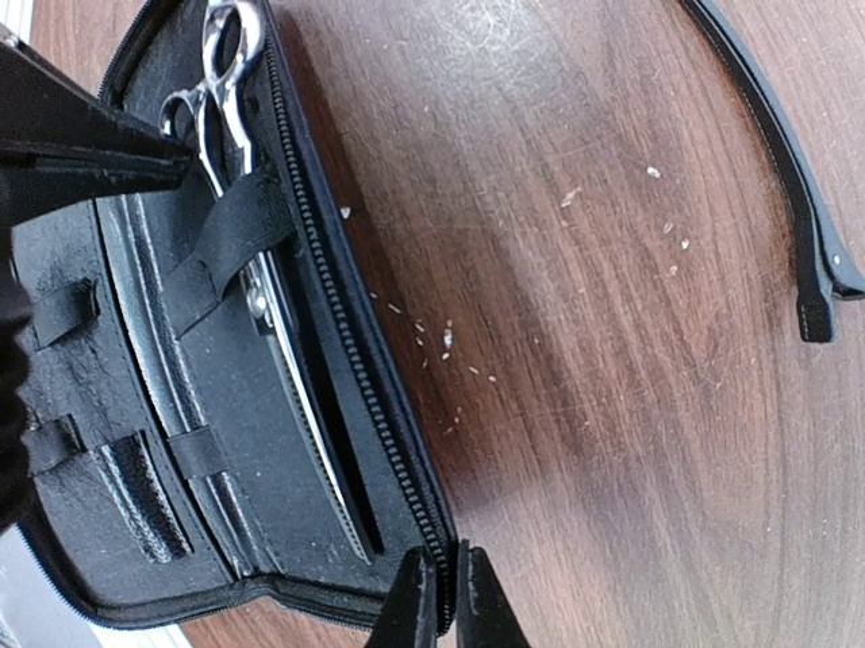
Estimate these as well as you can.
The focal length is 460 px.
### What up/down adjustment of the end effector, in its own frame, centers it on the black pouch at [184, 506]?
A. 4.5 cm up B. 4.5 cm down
B

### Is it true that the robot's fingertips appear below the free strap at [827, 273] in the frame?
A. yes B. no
A

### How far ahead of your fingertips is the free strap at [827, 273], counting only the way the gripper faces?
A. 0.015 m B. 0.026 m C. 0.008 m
B

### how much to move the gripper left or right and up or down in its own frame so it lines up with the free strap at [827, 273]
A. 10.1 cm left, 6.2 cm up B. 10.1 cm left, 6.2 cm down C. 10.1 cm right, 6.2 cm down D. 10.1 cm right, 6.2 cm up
D

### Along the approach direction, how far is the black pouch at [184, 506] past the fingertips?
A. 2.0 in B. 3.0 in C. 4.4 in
A

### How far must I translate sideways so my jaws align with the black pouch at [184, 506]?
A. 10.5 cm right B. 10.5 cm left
B

